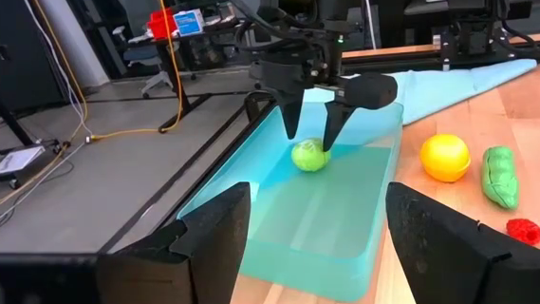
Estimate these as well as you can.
Query: camera to the yellow lemon at pixel (444, 152) distance pls
Use centimeters. Round it. Return JSON.
Result: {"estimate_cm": 34}
Query: What does the yellow lemon at pixel (444, 152) measure across? Use centimeters. Round it. Return JSON.
Result: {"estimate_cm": 5}
